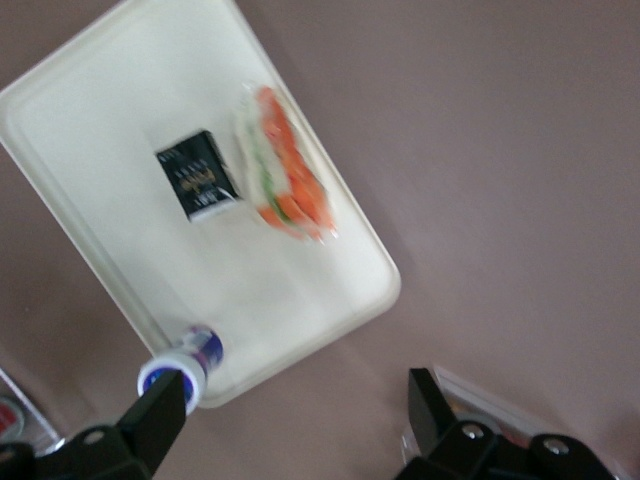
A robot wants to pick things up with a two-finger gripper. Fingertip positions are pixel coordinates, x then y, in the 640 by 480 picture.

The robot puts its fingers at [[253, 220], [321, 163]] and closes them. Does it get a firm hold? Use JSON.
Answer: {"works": true}

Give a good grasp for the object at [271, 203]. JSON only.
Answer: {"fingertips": [[255, 221], [317, 155]]}

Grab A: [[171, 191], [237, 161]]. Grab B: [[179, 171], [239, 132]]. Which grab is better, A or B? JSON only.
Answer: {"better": "A", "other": "finger_hits_object"}

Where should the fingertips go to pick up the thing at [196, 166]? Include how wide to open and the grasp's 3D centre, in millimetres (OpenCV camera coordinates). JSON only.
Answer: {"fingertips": [[172, 193], [237, 160]], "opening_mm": 74, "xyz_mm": [-118, -63, 379]}

